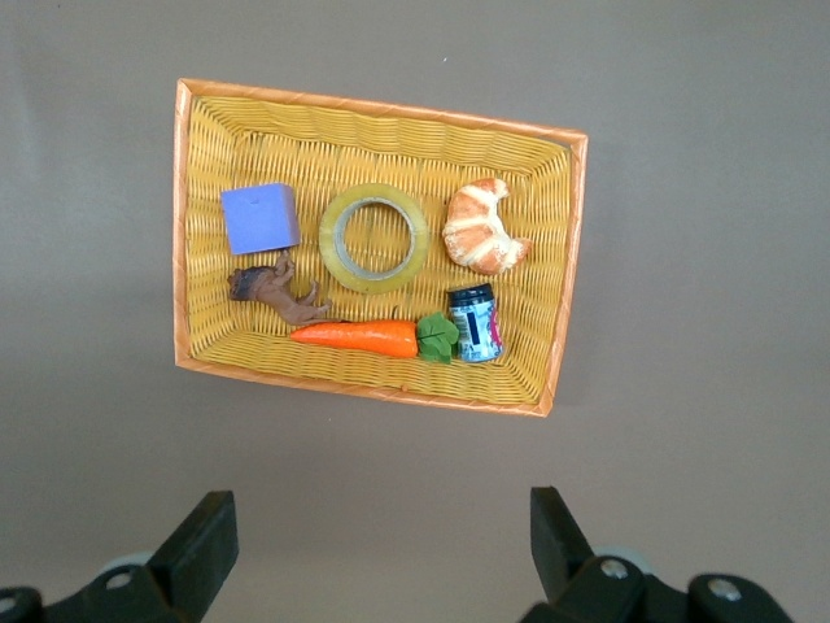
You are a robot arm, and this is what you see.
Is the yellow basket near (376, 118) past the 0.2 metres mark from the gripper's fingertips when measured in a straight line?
yes
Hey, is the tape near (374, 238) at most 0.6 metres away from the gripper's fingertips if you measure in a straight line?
yes
